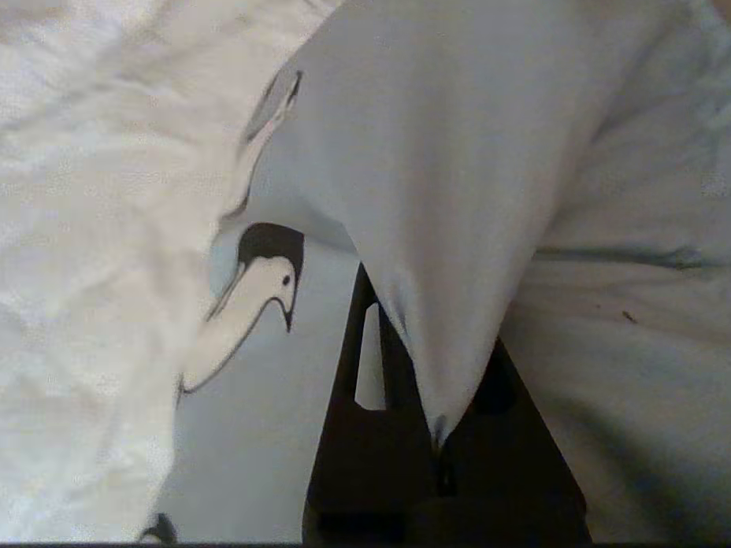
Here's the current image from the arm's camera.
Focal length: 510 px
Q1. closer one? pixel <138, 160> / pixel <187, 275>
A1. Pixel <187, 275> is closer to the camera.

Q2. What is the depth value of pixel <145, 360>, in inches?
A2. Roughly 23.5 in.

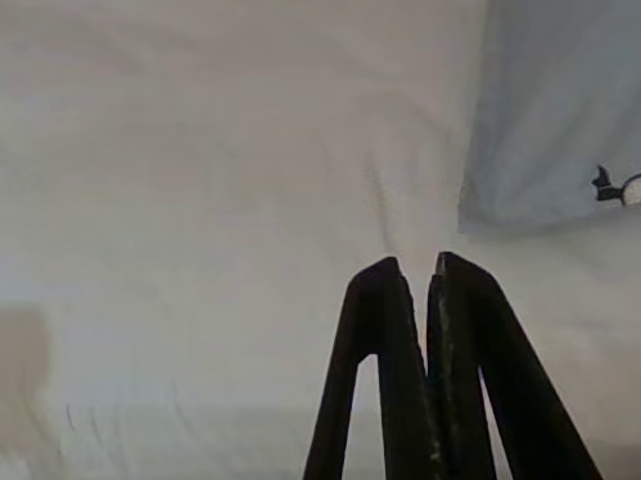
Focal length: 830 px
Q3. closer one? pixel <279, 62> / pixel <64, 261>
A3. Pixel <64, 261> is closer to the camera.

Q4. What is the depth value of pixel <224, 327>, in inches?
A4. Roughly 18.5 in.

